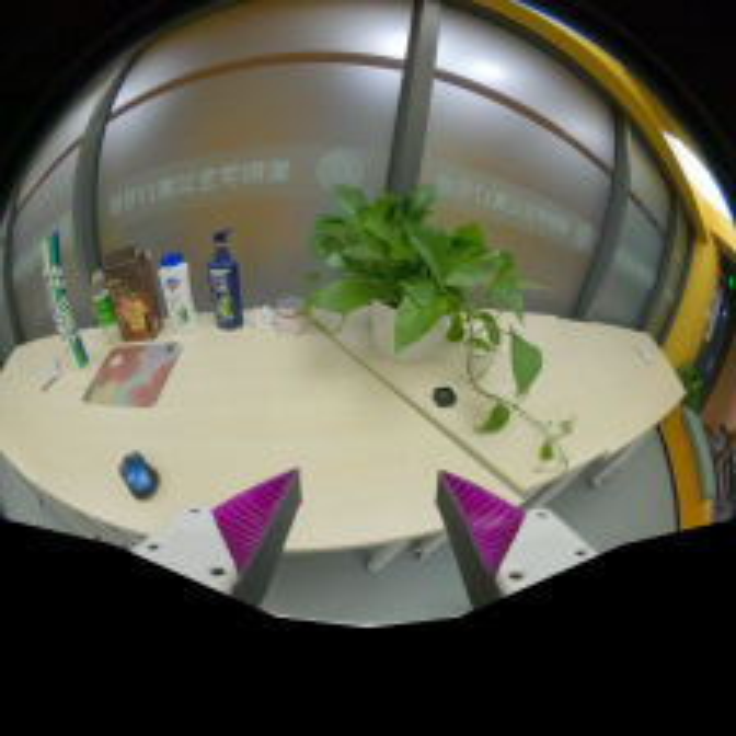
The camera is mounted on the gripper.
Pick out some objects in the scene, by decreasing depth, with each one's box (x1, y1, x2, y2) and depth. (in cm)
small glass jar: [250, 306, 276, 332]; 65.3 cm
small glass jar: [273, 296, 306, 335]; 62.1 cm
dark blue pump bottle: [207, 230, 243, 329]; 55.0 cm
small black object: [434, 388, 457, 407]; 52.8 cm
white bottle: [158, 253, 197, 335]; 51.8 cm
green potted plant: [306, 187, 572, 467]; 42.7 cm

